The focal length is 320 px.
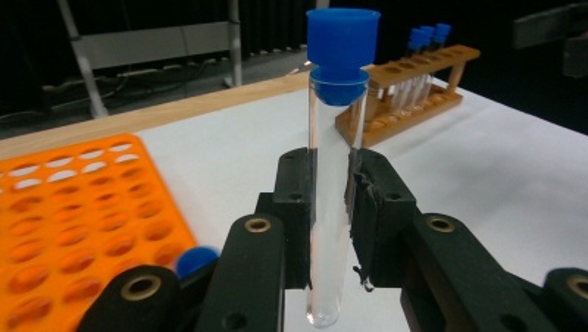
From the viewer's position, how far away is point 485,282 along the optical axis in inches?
2.05

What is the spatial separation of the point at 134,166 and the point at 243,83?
6.356 feet

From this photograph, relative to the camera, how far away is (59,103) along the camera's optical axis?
171.8 cm

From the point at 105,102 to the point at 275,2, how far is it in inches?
54.91

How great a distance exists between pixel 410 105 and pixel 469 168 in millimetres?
121

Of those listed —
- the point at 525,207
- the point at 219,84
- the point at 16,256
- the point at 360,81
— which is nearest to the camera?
the point at 360,81

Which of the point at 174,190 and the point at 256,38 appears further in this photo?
the point at 256,38

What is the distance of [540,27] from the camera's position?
273 millimetres

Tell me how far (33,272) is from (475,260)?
0.22 metres

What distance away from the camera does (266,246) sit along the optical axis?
0.207 feet

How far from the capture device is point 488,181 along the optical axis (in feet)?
1.15

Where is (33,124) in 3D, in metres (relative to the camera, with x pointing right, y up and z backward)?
(-1.256, 0.202, -1.550)

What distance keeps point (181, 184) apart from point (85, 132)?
19.7cm

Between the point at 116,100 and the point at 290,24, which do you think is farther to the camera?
the point at 290,24

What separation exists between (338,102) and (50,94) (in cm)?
222.4

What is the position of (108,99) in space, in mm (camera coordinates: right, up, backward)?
(-1033, 372, -1784)

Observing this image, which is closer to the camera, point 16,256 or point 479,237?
point 16,256

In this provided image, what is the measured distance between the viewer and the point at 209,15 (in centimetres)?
201.5

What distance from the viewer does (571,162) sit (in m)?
0.39

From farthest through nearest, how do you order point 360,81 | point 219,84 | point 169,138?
point 219,84, point 169,138, point 360,81

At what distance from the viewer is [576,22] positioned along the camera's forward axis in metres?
0.26

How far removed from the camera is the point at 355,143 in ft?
0.24

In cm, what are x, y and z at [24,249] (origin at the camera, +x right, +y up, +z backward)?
(-16.0, -4.9, -19.1)
